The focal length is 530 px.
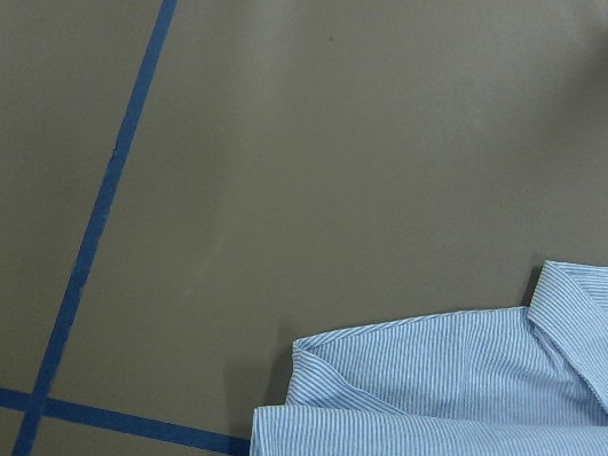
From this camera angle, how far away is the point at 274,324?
1.088 feet

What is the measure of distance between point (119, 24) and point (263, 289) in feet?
0.688

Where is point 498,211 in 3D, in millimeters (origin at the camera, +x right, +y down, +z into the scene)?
(135, -12, 373)

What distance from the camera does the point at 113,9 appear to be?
1.208 feet

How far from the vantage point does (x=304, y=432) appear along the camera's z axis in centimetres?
27.8

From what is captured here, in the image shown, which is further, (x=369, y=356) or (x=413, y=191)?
(x=413, y=191)

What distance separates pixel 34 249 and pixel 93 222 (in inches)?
1.46

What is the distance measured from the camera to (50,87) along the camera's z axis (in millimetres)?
347

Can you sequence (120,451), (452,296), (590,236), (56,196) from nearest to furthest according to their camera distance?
(120,451) → (56,196) → (452,296) → (590,236)

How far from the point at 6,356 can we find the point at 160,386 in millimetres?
90

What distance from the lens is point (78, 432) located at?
0.300 m

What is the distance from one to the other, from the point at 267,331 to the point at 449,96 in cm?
21.4

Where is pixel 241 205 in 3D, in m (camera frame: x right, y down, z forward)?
(-0.041, -0.015, 0.347)

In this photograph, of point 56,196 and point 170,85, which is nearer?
point 56,196

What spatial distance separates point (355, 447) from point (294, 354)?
62 millimetres

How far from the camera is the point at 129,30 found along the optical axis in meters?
0.366

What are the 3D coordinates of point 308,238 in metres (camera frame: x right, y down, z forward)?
(0.003, 0.007, 0.348)

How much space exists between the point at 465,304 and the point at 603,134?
6.87 inches

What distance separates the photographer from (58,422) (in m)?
0.299

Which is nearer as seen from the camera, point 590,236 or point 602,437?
point 602,437

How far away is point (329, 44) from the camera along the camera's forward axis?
0.387 m

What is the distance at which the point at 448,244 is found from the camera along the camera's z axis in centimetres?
36.2

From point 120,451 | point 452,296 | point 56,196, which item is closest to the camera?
point 120,451
